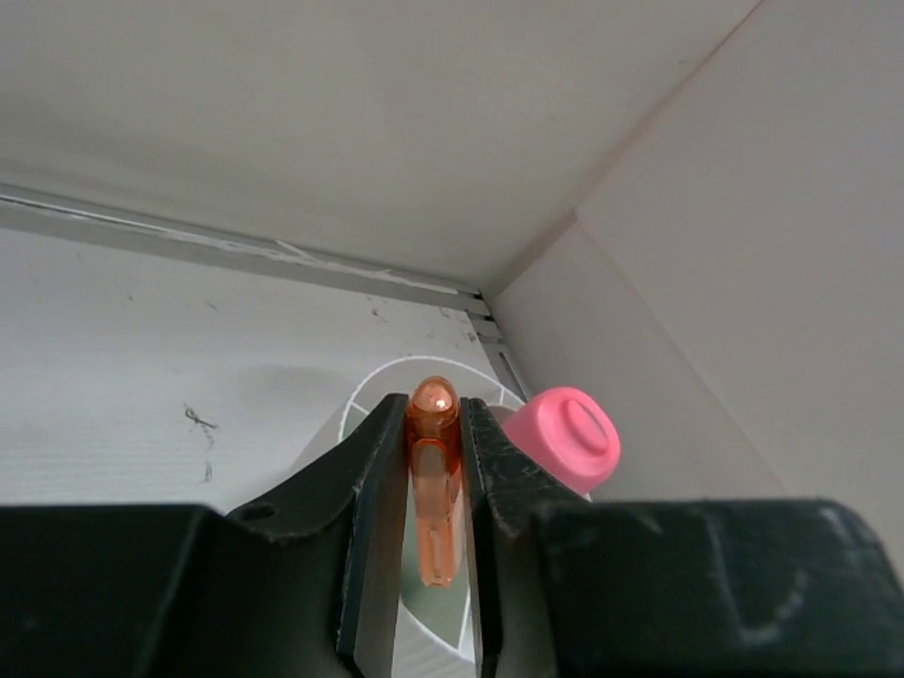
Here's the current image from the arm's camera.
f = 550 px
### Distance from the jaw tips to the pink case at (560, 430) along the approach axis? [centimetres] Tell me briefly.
To be level with the pink case at (560, 430), the gripper must still advance 2.4 centimetres.

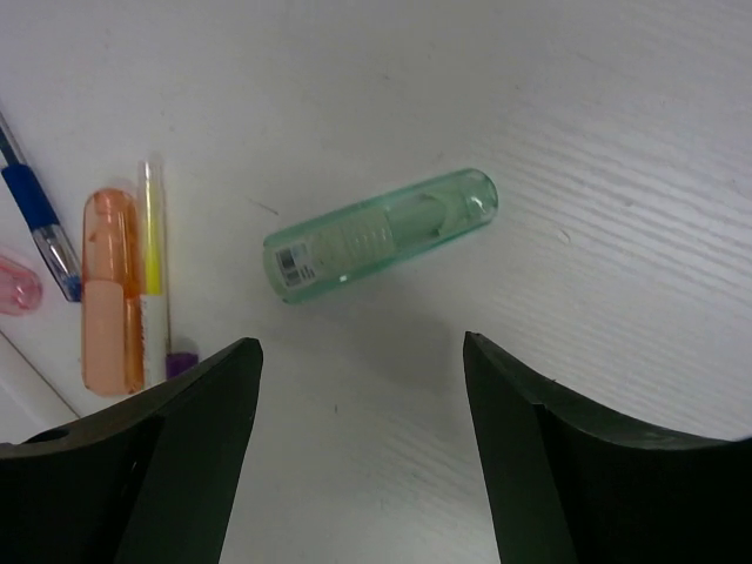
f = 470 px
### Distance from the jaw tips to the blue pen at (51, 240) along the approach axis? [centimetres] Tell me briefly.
To be level with the blue pen at (51, 240), the gripper must still advance 5.9 centimetres.

